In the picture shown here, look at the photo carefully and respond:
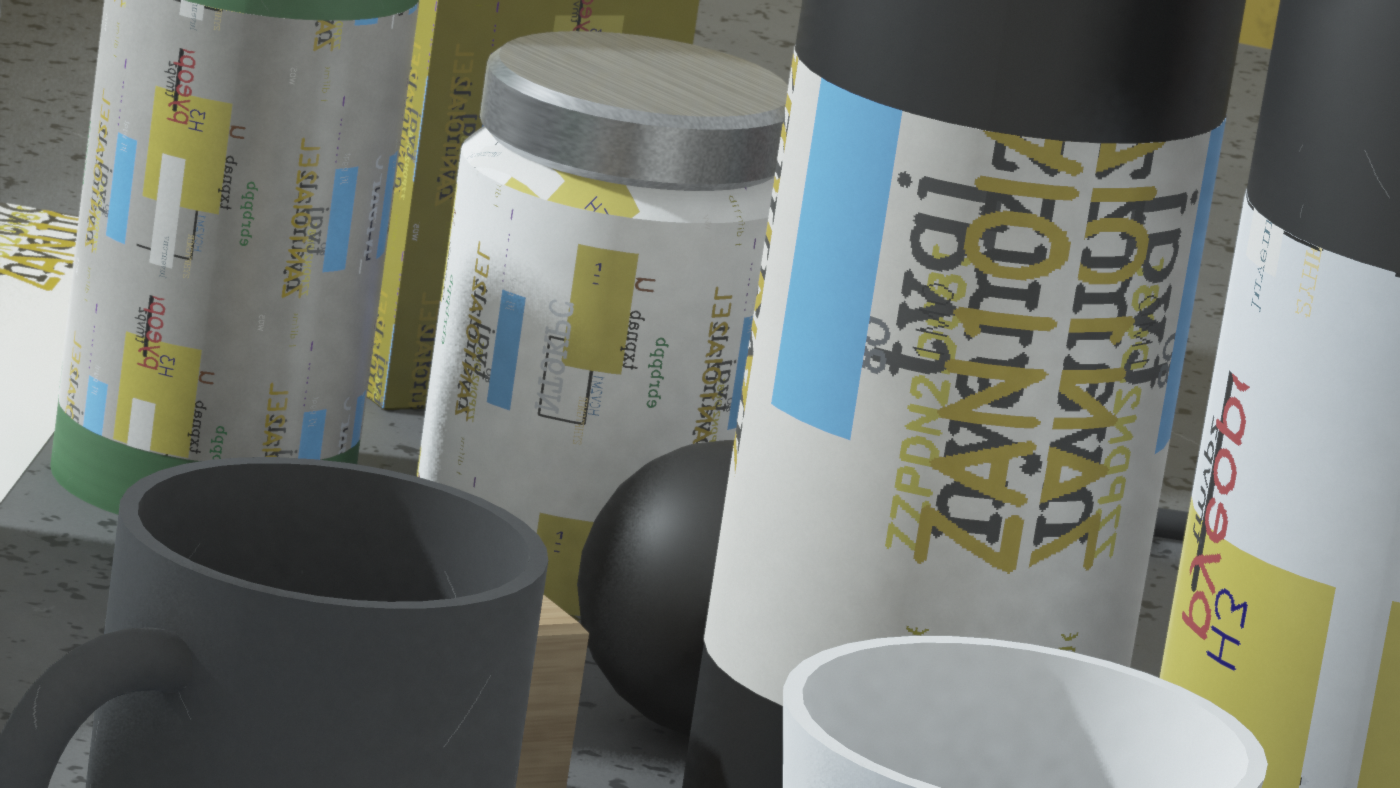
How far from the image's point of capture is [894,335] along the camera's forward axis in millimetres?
1059

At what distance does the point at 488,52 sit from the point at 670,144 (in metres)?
0.140

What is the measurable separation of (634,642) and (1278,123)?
19.7cm

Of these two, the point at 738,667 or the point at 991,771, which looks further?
the point at 738,667

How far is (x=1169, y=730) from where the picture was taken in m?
1.002

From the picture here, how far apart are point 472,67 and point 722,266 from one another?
13.9 centimetres

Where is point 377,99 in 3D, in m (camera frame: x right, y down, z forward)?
(-0.064, -0.059, 1.234)

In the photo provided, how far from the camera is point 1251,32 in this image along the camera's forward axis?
5.798 ft

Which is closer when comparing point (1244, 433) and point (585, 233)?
point (1244, 433)

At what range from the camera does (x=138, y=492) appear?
100.8 centimetres

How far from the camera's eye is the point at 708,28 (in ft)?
5.567

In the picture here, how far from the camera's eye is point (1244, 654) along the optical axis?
102.6 centimetres

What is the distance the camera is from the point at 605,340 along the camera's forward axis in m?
1.198

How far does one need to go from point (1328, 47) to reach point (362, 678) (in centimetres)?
18.6

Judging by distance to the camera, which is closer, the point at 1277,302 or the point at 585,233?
the point at 1277,302

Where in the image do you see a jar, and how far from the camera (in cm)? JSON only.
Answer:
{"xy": [598, 274], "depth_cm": 119.4}

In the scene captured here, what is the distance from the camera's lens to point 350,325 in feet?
4.098

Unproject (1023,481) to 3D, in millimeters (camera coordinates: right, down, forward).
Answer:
(55, 15, 1065)
